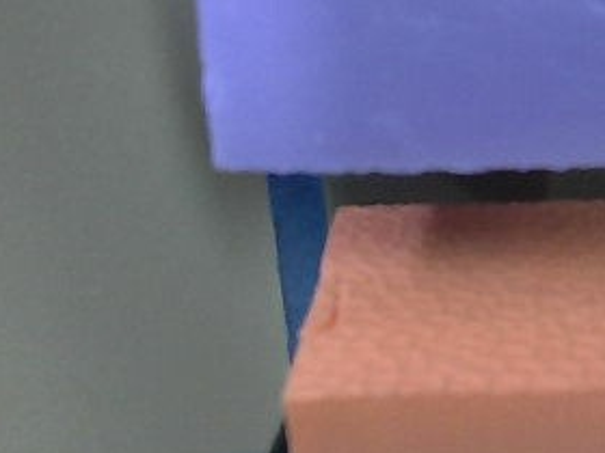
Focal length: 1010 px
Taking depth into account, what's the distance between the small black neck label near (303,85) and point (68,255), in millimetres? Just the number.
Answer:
Not in the image.
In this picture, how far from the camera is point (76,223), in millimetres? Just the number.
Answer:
194
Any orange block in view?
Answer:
Yep.
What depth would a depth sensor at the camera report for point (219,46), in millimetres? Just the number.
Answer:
113
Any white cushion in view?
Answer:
Nope.
